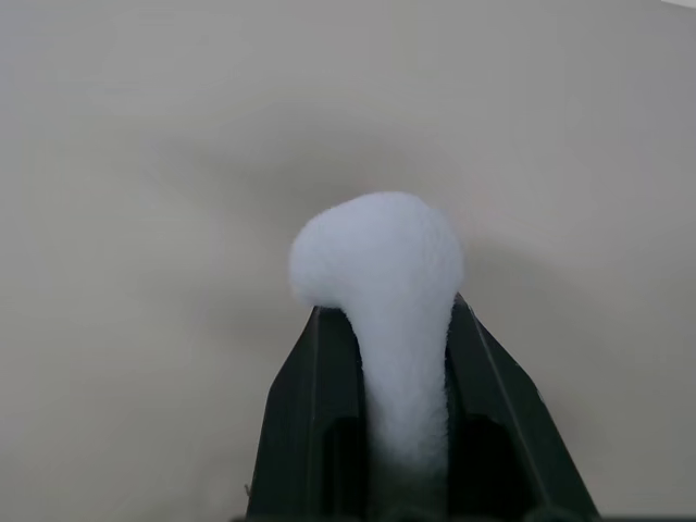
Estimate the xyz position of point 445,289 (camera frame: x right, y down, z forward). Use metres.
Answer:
(0.016, 0.004, 0.067)

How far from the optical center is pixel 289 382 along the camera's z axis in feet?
0.202

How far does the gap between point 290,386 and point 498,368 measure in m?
0.030

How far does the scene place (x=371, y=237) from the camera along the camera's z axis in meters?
0.068

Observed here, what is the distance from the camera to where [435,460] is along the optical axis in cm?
6.1

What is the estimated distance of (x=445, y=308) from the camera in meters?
0.066

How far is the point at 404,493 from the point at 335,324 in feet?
0.088

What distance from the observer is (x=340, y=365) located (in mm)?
62

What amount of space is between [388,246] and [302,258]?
0.017m

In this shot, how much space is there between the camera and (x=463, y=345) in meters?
0.065

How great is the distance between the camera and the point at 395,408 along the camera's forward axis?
2.40 inches

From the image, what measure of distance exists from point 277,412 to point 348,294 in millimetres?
22

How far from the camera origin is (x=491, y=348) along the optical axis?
0.214 ft

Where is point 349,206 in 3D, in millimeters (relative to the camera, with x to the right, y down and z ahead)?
(1, -10, 76)

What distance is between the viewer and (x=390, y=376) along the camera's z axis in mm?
62

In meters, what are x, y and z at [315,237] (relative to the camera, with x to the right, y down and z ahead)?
(-0.005, -0.004, 0.075)
